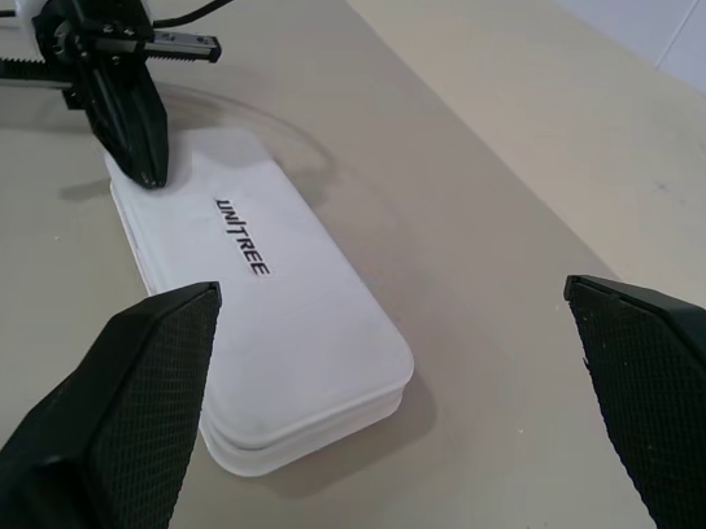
larger camera distance the surface at x=377, y=379 or the surface at x=90, y=401: the surface at x=377, y=379
farther of the surface at x=161, y=254 and the surface at x=653, y=370: the surface at x=161, y=254
depth of the surface at x=96, y=263: 0.259 m
distance the surface at x=90, y=401 to the surface at x=377, y=379: 0.161 m
straight-line distance the surface at x=147, y=328 to the surface at x=161, y=254: 0.177 m
distance camera to the surface at x=561, y=206: 0.398 m
distance from camera to the surface at x=147, y=328: 0.073 m
